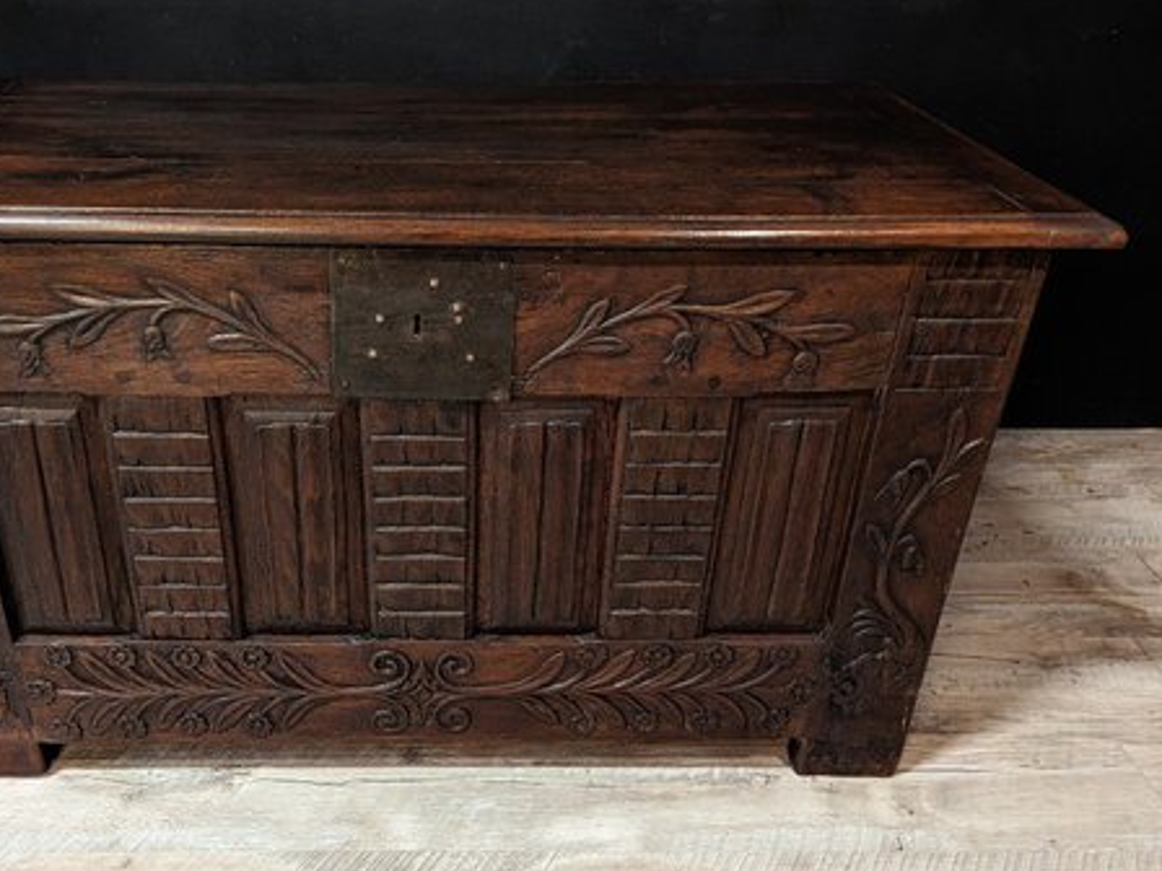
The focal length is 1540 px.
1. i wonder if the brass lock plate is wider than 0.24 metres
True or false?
false
